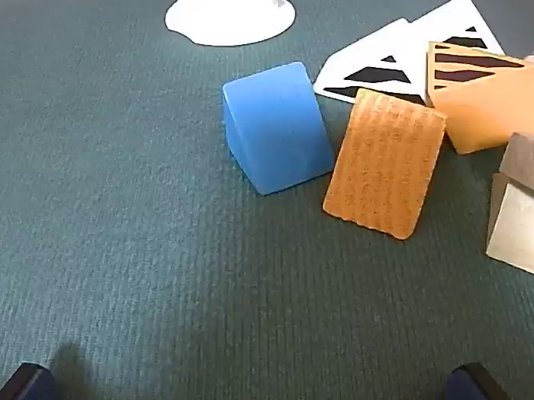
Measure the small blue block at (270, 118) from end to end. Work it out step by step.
Physical size ≈ 3.8 cm
Opposite edges: (256, 74), (292, 185)
Apparent size = √((292 - 256)² + (185 - 74)²) = 117 px
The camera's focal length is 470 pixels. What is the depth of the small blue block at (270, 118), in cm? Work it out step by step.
Depth = focal length · physical size / apparent size = 470 · 3.8 / 117 = 15.3 cm
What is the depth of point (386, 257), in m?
0.14
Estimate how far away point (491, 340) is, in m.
0.12
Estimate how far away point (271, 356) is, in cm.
11.8
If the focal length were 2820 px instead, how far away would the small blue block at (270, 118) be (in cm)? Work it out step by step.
Depth = focal length · physical size / apparent size = 2820 · 3.8 / 117 = 91.6 cm
